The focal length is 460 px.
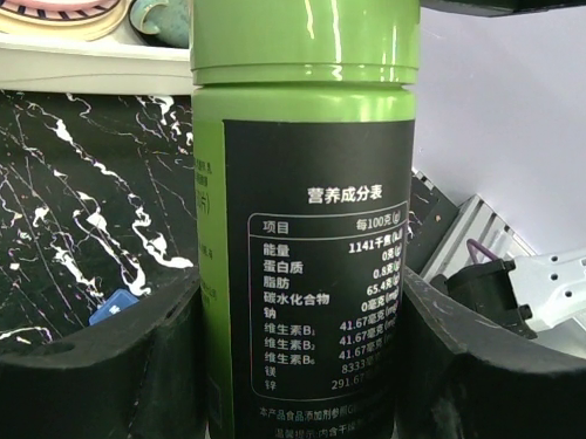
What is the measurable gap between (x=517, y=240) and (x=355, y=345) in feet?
2.427

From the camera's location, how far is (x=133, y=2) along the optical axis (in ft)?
1.906

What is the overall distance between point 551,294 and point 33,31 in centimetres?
59.2

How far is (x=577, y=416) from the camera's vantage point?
47 millimetres

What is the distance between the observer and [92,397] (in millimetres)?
59

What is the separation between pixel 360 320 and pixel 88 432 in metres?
0.052

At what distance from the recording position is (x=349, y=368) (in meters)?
0.095

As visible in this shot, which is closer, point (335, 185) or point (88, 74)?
point (335, 185)

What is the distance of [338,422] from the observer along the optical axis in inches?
3.84

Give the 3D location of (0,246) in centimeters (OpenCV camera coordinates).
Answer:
(-24.7, 2.3, 39.2)

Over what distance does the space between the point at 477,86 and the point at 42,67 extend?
562 millimetres

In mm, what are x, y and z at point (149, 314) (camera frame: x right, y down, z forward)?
(-29, 19, 94)

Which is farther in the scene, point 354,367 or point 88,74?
point 88,74

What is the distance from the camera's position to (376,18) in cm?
8.0

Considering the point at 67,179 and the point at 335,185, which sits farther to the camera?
the point at 67,179

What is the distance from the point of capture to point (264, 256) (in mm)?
89

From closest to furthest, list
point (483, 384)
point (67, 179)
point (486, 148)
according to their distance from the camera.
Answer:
point (483, 384) < point (67, 179) < point (486, 148)

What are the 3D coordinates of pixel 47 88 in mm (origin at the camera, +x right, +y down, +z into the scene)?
(-253, -136, 473)

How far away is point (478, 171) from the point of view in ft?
2.404

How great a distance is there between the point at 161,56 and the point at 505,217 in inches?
23.21

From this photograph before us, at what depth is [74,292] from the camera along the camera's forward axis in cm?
40.0

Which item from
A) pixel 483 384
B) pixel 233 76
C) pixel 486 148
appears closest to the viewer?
pixel 483 384

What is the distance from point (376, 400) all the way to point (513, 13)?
13.2cm
